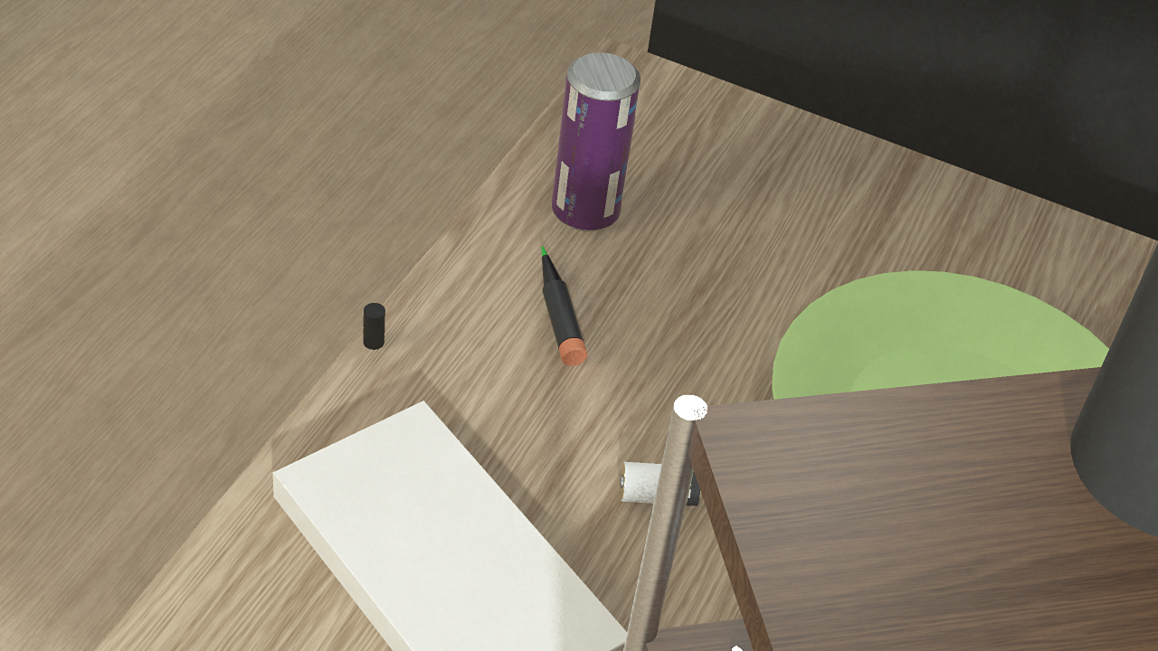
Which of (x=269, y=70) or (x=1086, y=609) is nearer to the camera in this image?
(x=1086, y=609)

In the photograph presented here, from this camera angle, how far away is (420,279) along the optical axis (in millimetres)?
1282

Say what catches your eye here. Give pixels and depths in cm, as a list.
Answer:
- marker [562, 315]: 124.6 cm
- can [594, 140]: 126.7 cm

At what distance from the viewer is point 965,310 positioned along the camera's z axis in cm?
129.5

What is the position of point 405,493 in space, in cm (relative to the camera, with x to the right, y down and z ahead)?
(-10.9, 10.6, 111.1)

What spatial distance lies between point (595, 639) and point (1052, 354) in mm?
434

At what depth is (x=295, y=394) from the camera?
201.1 cm

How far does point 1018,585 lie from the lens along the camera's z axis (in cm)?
58.8

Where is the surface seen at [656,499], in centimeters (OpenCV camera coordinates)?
(2.9, 6.6, 66.4)

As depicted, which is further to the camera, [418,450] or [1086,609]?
[418,450]

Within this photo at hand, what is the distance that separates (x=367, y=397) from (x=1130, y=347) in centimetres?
69.7

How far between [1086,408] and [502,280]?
711mm

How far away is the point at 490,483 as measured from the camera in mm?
1123

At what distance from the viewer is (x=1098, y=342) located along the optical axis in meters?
1.270

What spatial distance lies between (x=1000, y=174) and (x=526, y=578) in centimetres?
73.3

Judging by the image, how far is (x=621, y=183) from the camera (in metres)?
1.311

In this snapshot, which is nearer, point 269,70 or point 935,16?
point 935,16

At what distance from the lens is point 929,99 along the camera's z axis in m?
1.586
